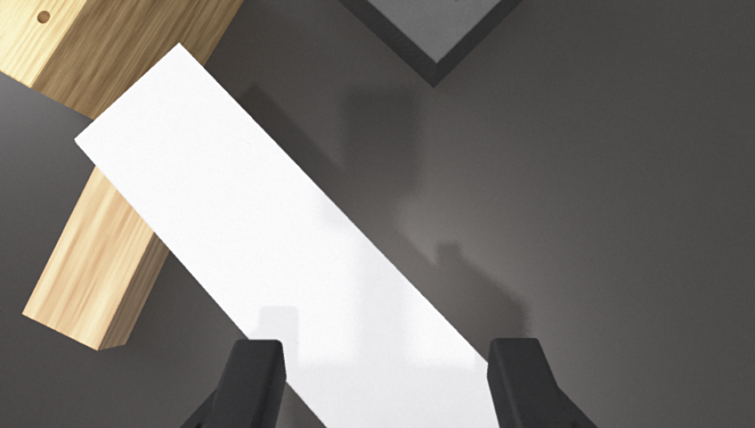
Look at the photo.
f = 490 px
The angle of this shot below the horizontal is 82°.
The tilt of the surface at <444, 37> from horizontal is 0°.
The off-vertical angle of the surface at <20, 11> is 90°.
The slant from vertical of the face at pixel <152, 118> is 90°.
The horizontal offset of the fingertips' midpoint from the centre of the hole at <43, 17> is 147 mm.
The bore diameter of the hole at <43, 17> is 4 mm.
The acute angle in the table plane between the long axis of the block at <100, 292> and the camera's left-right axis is 67°.
